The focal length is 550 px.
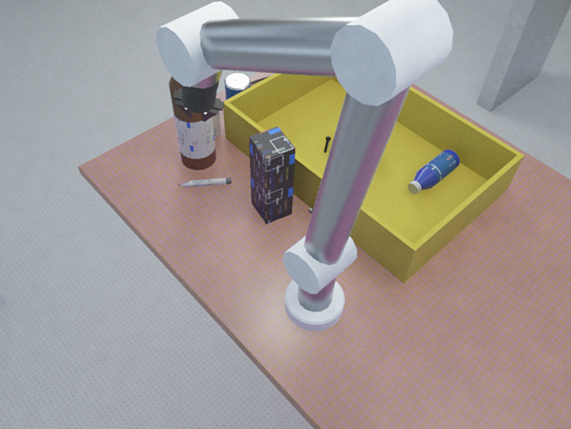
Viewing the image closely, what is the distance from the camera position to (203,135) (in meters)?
1.294

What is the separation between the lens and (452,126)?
1366mm

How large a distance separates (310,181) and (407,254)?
278 millimetres

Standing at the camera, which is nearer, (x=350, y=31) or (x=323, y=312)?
(x=350, y=31)

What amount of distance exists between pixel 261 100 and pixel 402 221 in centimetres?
48.5

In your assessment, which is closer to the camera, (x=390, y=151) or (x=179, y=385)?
(x=390, y=151)

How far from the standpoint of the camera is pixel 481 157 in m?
1.348

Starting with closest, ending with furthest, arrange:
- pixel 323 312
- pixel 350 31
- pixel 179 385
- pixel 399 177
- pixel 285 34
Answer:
pixel 350 31
pixel 285 34
pixel 323 312
pixel 399 177
pixel 179 385

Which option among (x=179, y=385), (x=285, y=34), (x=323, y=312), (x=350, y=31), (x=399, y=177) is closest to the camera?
(x=350, y=31)

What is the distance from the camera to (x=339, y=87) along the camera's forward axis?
1590 millimetres

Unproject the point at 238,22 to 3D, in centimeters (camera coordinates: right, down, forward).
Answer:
(-6.3, -25.7, 74.1)

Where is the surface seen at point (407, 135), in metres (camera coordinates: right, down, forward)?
(0.325, -0.210, 1.469)

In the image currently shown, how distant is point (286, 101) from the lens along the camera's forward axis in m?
1.522

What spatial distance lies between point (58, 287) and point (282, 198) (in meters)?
1.256

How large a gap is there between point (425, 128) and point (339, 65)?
34.51 inches

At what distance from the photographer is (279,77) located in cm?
143.7

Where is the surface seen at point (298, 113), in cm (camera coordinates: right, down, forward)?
(3.6, -27.7, 151.5)

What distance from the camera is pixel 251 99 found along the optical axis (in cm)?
141.1

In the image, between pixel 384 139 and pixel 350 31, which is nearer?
pixel 350 31

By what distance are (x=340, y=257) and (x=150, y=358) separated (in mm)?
1190

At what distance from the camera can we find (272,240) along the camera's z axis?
1.242 metres

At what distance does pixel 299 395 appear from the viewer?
1.020m

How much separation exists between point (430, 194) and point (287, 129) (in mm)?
412
